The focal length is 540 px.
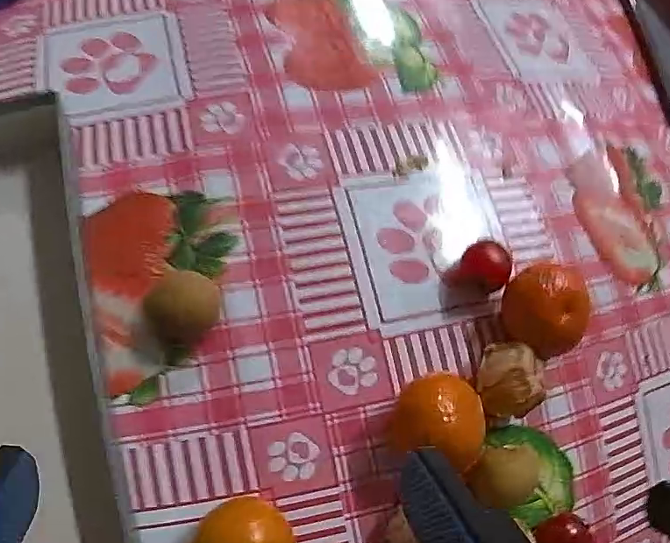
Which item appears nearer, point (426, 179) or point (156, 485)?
point (156, 485)

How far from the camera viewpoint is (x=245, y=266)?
0.715ft

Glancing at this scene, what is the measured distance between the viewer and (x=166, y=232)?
21.6cm

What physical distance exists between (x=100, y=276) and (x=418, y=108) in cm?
17.4

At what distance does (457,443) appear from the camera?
0.592 feet

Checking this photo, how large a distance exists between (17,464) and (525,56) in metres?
0.326

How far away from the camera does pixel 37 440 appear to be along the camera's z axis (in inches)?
6.81

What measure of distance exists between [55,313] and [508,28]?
30.2 centimetres

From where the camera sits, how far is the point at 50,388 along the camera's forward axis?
0.594ft

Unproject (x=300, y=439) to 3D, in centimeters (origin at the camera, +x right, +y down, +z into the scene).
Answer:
(-1.2, 6.3, 19.9)

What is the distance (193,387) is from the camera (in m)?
0.197

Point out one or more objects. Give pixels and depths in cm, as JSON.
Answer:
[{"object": "kiwi", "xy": [183, 306], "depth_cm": 18.7}]

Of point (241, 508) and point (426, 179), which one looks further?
point (426, 179)

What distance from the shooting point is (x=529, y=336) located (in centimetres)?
21.0

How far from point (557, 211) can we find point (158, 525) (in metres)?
0.234

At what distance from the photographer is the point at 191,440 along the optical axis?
0.623 ft

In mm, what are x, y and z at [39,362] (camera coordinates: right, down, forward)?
(-112, 34, 183)

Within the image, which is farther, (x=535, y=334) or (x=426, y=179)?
(x=426, y=179)
